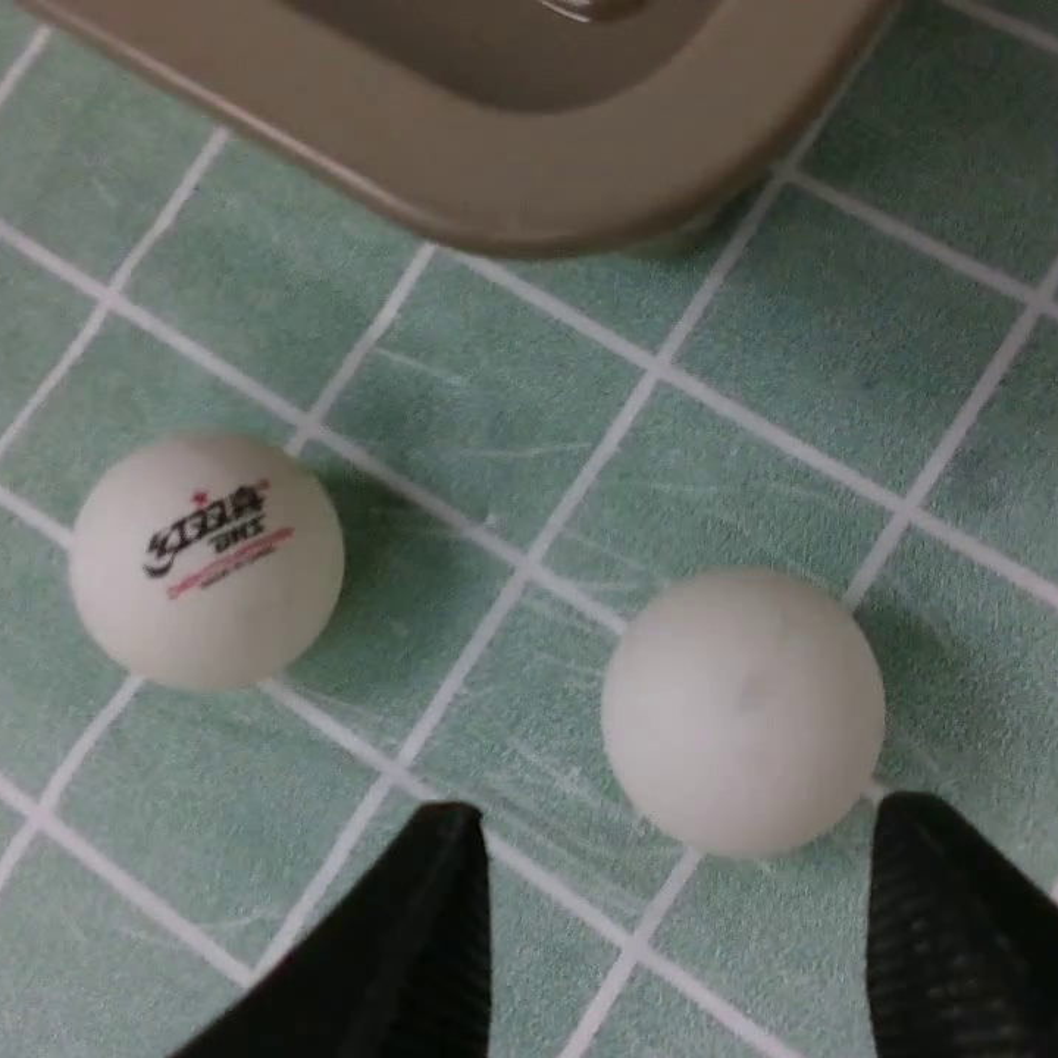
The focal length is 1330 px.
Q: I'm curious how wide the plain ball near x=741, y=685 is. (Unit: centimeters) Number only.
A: 3.8
